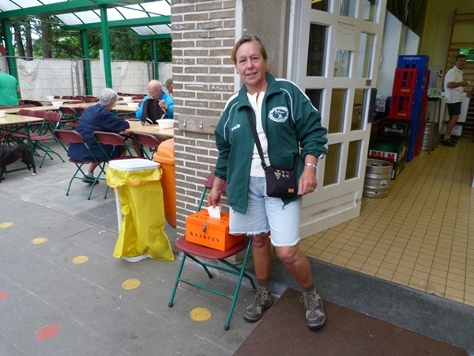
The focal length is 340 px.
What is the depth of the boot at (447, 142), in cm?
716.0
